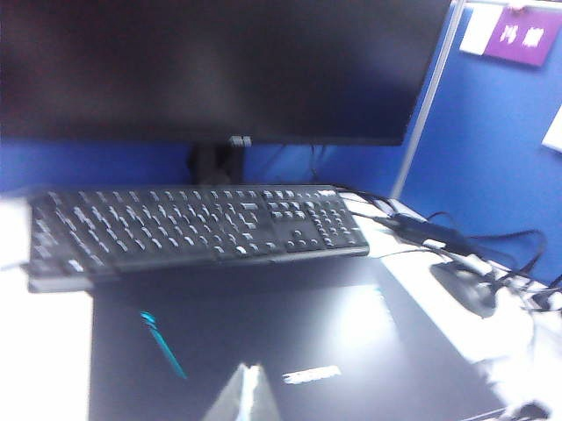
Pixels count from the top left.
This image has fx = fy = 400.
Is the keyboard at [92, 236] left or right of the gripper, and by how much?
1. 22 cm left
2. 22 cm right
1

